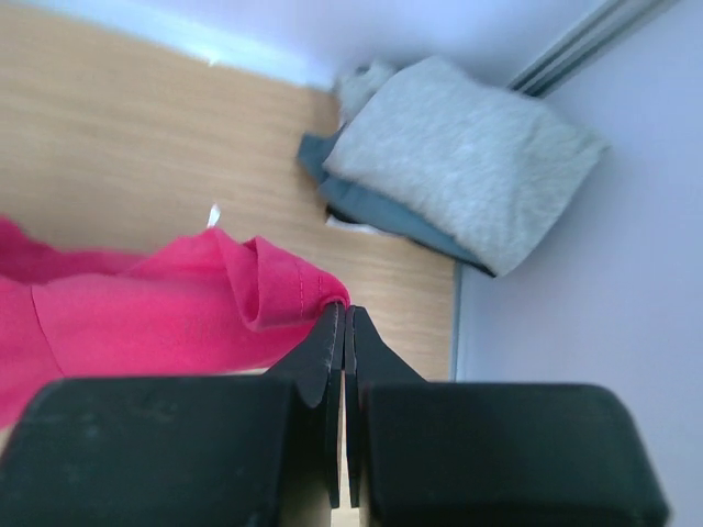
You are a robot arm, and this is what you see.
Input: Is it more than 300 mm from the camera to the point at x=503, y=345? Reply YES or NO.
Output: YES
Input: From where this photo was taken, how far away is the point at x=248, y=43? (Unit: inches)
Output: It's about 20.3 in away.
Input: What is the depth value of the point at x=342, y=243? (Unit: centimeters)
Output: Approximately 51.0 cm.
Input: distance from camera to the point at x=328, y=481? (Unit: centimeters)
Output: Close to 6.8 cm.
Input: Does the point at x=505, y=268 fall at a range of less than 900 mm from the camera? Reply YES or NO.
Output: YES
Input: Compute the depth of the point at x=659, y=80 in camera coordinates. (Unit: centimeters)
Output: Its depth is about 37.4 cm.
